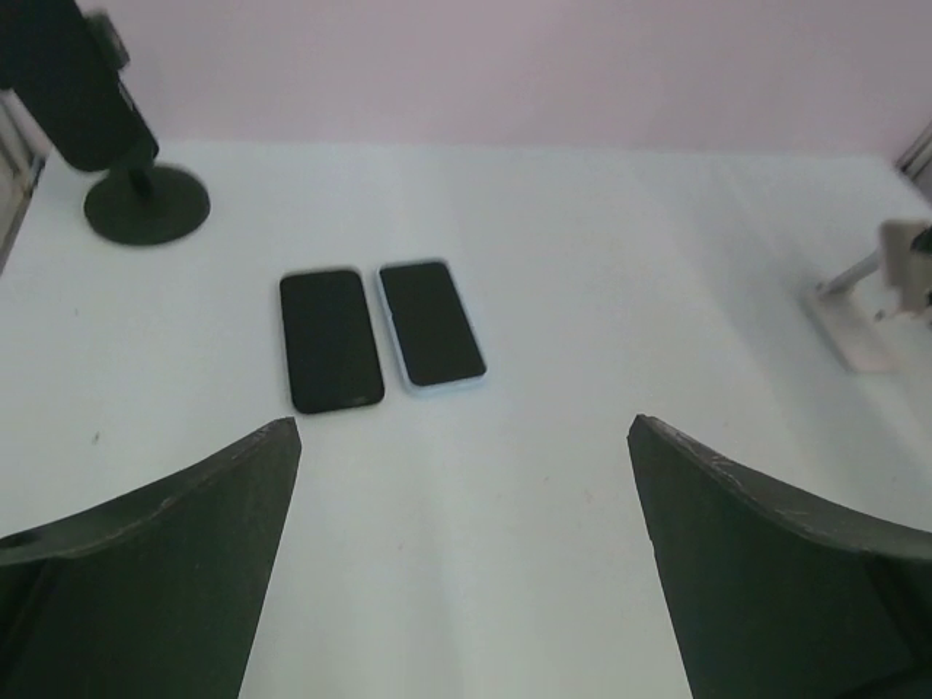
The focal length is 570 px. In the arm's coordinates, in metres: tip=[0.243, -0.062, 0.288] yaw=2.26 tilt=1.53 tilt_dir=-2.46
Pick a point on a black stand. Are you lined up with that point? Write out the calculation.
Black stand: pixel (117, 140)
Going straight down, the gripper lands at: (411, 639)
Gap right in the picture: about -0.256 m
Gap up in the picture: about 0.328 m
Picture right, in the arm's axes = (cos(yaw), sin(yaw)) = (cos(2.26), sin(2.26)) = (-0.636, 0.772)
Picture up, in the arm's axes = (-sin(yaw), cos(yaw)) = (-0.772, -0.636)
Move = gap right * picture right + gap up * picture up = -0.256 * (-0.636, 0.772) + 0.328 * (-0.772, -0.636) = (-0.090, -0.406) m
Target = tip + move = (0.243, -0.062) + (-0.090, -0.406) = (0.153, -0.468) m
Distance to move = sqrt((-0.090)^2 + (-0.406)^2) = 0.416 m
Lined up (within 0.02 m)? 0.416 >= 0.02, so no
